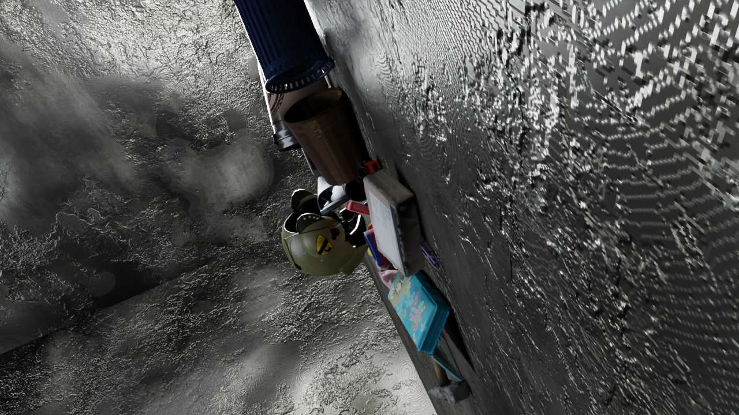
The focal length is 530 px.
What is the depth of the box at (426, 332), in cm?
101.8
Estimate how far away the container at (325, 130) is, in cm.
109.7
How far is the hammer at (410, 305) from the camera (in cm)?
130.5
